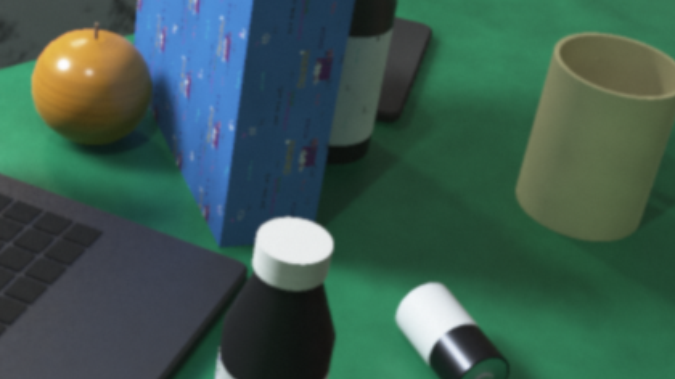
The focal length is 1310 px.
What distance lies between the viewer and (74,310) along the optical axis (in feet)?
2.189

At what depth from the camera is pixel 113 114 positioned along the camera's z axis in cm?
78.5

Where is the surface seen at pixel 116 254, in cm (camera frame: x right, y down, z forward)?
(-12.0, 3.5, 71.1)

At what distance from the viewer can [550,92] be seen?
795 mm

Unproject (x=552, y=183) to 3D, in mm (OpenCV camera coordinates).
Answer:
(132, -4, 807)

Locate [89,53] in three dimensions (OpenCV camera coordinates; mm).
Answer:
(-148, -81, 780)

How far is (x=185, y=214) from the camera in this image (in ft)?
2.535

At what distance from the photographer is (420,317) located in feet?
2.245

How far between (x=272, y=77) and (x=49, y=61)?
16.6 centimetres

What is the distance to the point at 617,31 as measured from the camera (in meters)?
1.083

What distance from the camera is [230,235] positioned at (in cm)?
74.7

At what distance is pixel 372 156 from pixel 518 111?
140mm

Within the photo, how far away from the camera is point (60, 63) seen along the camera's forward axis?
779 mm

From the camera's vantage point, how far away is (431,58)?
3.246ft
